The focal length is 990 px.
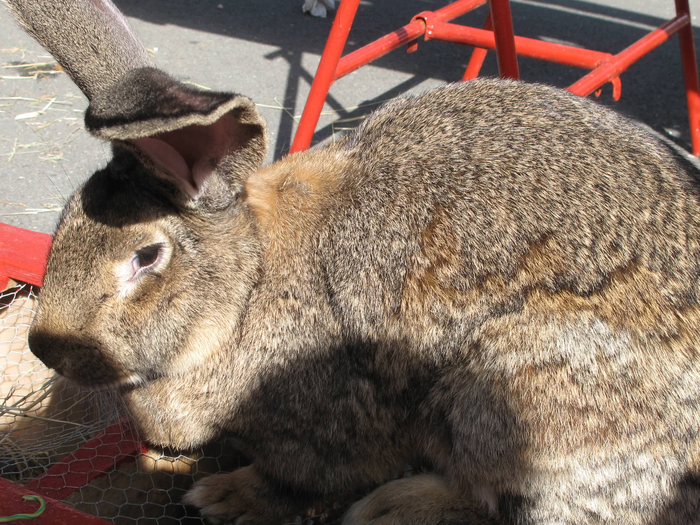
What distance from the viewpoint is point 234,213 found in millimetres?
2023

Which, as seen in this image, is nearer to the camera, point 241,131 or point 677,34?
point 241,131

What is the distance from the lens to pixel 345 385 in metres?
2.03

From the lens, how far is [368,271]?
6.54 ft

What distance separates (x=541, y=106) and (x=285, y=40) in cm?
354

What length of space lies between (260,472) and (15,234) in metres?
1.09

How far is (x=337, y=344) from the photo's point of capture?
203 centimetres

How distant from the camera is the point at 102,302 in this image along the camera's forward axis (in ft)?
6.38

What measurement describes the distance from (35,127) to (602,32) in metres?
3.29

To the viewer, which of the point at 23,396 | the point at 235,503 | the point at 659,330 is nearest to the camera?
the point at 659,330

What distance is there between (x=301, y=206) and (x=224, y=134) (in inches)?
13.0

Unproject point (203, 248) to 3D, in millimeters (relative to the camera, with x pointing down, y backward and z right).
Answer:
(-29, -2008, -297)

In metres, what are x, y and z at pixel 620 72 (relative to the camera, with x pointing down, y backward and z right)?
(-0.70, -3.66, 1.00)

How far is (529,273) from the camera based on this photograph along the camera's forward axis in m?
1.86

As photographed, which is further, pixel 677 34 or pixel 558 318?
pixel 677 34

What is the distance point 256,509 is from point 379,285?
1.83ft

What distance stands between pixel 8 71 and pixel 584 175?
12.7ft

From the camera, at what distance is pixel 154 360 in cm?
203

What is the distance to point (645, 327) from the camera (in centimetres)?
180

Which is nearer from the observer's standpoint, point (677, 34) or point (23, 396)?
point (23, 396)

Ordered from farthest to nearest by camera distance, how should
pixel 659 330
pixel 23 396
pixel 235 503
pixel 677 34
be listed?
1. pixel 677 34
2. pixel 23 396
3. pixel 235 503
4. pixel 659 330

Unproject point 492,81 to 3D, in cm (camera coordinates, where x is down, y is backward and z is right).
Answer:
(-41, -226, 32)

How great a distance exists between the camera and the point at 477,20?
5404 millimetres
